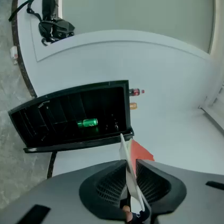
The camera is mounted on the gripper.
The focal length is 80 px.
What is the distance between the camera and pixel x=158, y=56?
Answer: 65.9cm.
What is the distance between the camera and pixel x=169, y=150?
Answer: 71.5cm.
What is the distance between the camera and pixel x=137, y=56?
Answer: 67.0cm.
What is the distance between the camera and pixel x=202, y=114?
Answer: 99.4cm.
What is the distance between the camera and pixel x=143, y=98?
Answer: 90.8cm.
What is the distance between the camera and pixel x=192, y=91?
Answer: 87.3cm.
